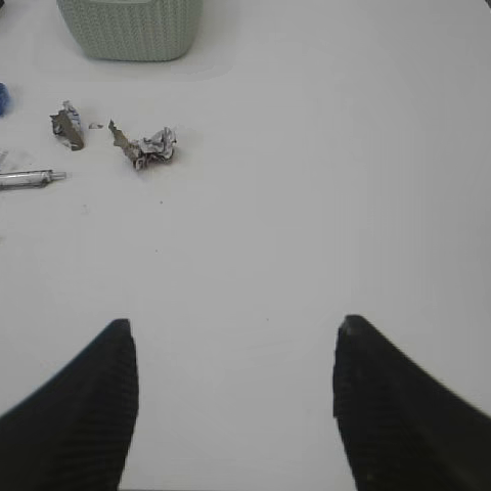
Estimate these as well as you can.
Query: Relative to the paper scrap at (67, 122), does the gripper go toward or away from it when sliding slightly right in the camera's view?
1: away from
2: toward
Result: 1
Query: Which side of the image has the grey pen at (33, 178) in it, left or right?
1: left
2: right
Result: 1
